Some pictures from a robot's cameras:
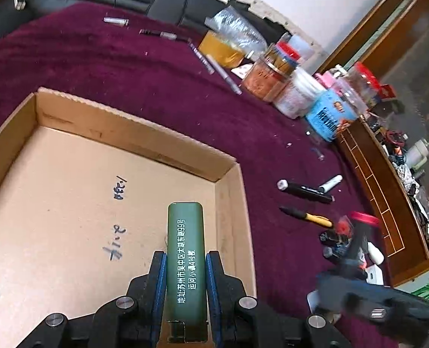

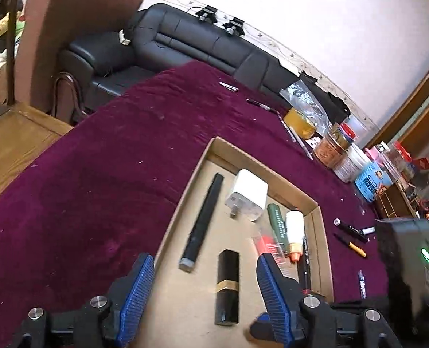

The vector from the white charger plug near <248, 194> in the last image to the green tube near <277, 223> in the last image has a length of 6.1 cm.
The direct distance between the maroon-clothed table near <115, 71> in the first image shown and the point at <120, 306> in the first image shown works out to 29.8 cm.
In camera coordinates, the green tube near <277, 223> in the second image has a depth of 28.5 cm.
